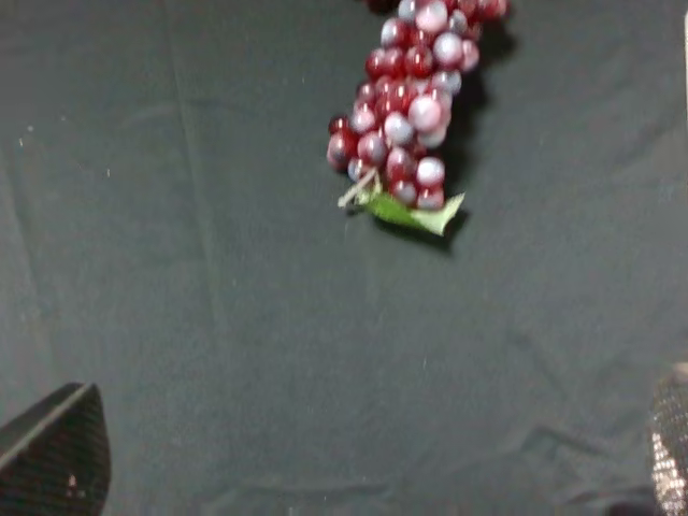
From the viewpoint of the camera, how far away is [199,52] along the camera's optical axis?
0.45 metres

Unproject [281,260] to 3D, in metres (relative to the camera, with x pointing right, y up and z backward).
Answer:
(-0.044, 0.001, -0.418)

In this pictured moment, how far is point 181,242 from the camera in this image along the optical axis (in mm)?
416

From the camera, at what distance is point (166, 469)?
0.38m

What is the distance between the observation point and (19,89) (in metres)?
0.44

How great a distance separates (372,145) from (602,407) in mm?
215

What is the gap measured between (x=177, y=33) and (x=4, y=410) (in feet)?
0.88

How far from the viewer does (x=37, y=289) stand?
0.40m

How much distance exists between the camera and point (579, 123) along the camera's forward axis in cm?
45.7

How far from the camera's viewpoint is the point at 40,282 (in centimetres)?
40.4

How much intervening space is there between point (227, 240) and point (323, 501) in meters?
0.17

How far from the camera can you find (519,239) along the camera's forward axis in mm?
432

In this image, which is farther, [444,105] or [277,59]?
[277,59]

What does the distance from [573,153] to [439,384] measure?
186mm

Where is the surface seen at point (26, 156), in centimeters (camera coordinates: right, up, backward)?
(-20.8, 6.8, -42.4)

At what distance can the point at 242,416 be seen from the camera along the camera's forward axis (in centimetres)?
39.1

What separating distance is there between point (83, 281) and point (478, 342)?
0.25 m

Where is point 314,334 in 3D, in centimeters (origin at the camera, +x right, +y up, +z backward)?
(-2.2, -4.6, -40.7)

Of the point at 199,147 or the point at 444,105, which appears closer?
the point at 444,105

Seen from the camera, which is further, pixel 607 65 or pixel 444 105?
pixel 607 65

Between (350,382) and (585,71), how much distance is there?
276 millimetres
